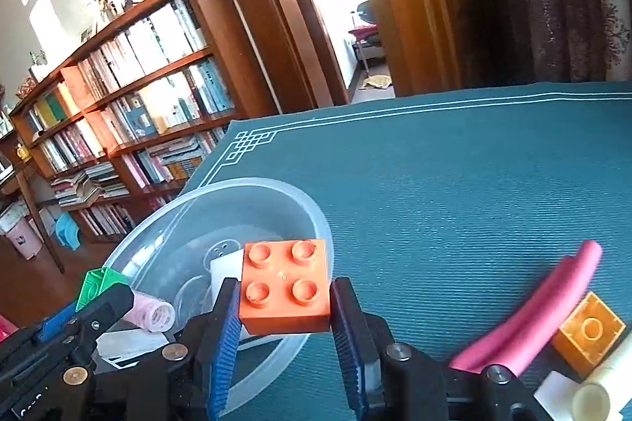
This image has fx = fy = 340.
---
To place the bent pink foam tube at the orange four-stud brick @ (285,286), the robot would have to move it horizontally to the left in the image.
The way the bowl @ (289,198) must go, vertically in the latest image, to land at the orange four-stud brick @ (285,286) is down.
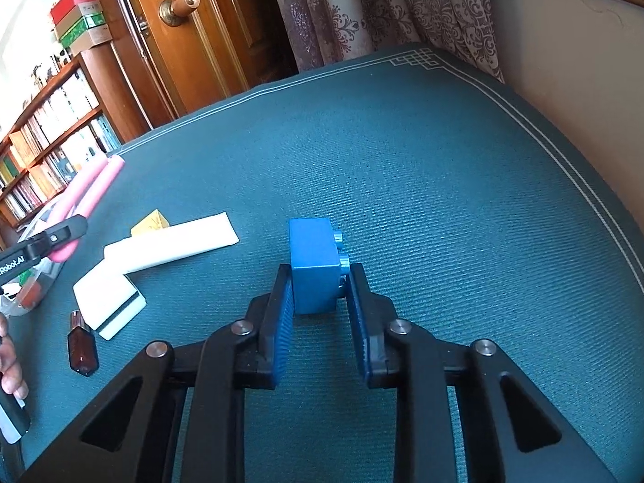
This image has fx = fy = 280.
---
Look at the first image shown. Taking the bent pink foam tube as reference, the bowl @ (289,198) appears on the left side in the photo.
